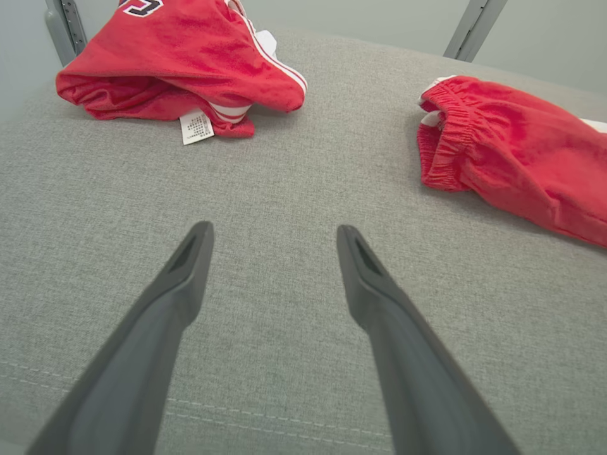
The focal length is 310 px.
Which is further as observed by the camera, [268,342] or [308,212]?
[308,212]

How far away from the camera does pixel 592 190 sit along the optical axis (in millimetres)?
232

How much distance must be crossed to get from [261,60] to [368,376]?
23.8 cm

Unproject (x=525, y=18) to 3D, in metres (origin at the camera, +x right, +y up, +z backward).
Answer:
(0.508, 0.480, -0.724)

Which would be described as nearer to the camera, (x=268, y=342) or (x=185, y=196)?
(x=268, y=342)

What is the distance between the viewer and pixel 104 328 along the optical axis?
16.3cm

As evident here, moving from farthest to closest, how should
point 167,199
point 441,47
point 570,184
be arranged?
point 441,47, point 570,184, point 167,199

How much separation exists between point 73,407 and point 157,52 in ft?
0.759

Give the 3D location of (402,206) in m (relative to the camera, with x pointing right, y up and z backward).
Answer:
(0.073, 0.015, -0.238)

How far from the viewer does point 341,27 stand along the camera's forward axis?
751 mm

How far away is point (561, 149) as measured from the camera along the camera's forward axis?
9.24 inches

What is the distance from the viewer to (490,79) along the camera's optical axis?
1.353ft

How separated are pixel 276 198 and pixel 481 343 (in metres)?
0.158

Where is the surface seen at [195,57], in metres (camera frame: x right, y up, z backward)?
(-0.078, 0.124, -0.212)

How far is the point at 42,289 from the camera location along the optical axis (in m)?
0.164

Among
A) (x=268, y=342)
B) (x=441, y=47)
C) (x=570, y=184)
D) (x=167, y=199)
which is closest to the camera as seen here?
(x=268, y=342)

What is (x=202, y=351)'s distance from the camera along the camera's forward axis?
0.169 meters

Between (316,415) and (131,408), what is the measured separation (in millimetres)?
143

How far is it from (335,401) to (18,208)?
23.8 cm

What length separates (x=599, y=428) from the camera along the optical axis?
0.637 feet

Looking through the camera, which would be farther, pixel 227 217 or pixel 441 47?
pixel 441 47

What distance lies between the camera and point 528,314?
0.701ft

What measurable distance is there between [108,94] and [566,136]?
0.340 meters
